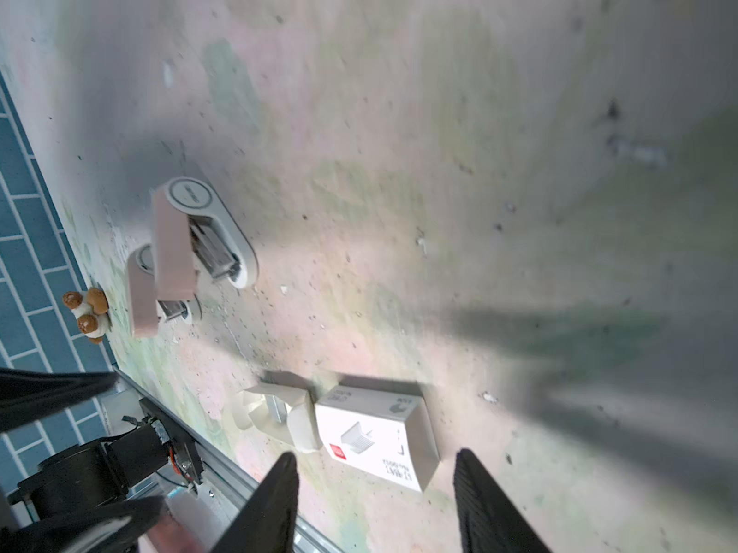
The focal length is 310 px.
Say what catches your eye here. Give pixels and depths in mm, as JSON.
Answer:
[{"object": "stapler", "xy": [209, 240], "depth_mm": 176}, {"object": "small brown-capped toy", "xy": [86, 311], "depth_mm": 501}, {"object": "white sleeve", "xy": [377, 440], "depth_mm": 126}]

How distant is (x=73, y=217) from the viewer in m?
0.473

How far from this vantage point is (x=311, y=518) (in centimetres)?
23.3

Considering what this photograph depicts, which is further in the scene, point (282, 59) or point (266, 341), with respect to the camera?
point (266, 341)

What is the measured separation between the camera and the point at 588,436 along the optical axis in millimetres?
90

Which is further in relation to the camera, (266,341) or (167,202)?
(266,341)

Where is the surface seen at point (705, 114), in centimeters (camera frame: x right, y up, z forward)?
(6.6, 3.0, 6.1)

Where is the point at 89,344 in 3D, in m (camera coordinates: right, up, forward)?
(-0.563, -0.130, 0.629)

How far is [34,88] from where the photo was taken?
396 mm

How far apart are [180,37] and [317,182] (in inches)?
4.54

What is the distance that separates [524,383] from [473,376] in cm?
1.7

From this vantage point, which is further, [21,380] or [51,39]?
[51,39]

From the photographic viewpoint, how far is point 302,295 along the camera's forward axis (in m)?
0.162

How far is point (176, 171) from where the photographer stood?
8.42 inches

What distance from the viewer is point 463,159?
0.093 m

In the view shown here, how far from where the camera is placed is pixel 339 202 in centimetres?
12.8

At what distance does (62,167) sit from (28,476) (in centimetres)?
54.0

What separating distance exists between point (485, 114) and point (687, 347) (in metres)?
0.073
